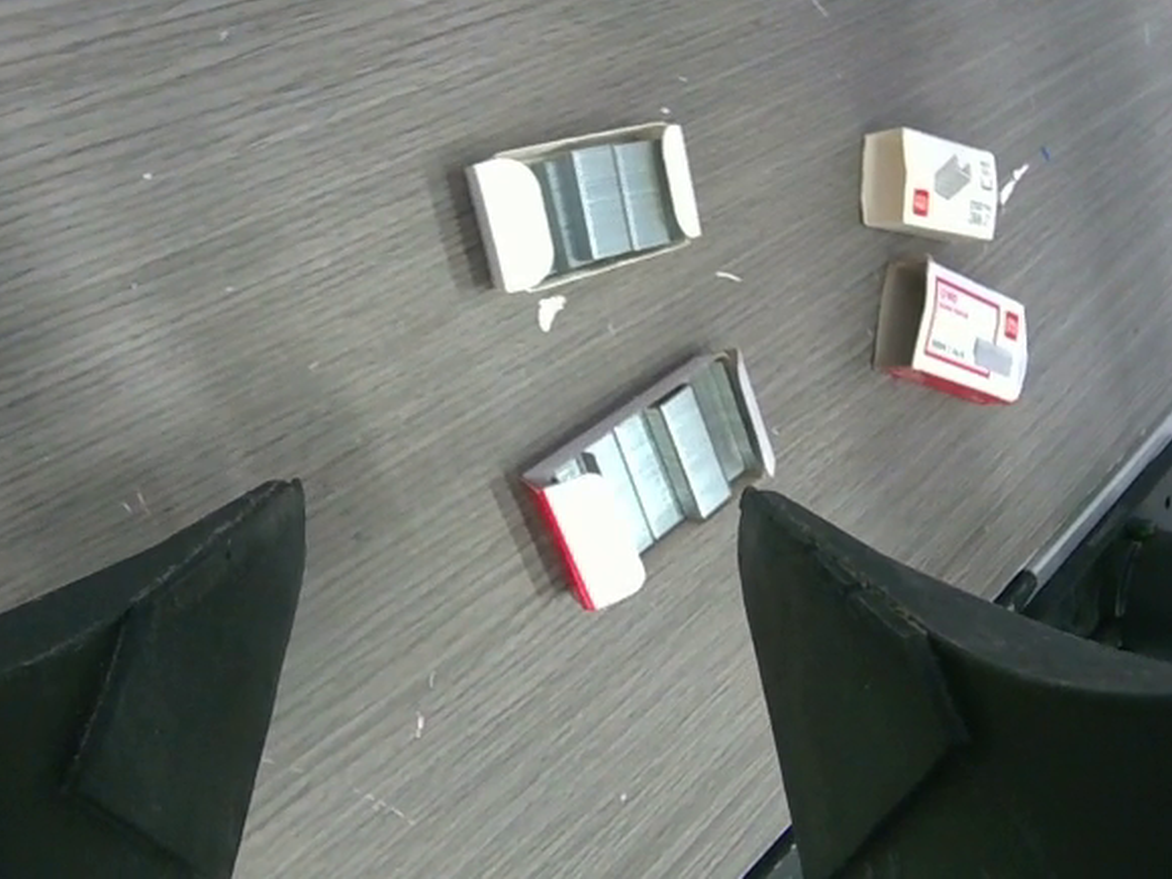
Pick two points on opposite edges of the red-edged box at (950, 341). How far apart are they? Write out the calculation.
Real span ≈ 4.0 cm
Edge pixels: (935, 387), (971, 280)
Span in the image = sqrt((971 - 935)^2 + (387 - 280)^2) = 113 px
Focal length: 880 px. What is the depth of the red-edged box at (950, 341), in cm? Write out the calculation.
Distance from the camera = focal length * real span / span in the image = 880 * 4.0 / 113 = 31.2 cm
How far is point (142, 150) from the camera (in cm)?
16.5
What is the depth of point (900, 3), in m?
0.296
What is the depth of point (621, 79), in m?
0.230
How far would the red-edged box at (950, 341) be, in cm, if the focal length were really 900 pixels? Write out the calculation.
Distance from the camera = focal length * real span / span in the image = 900 * 4.0 / 113 = 31.9 cm
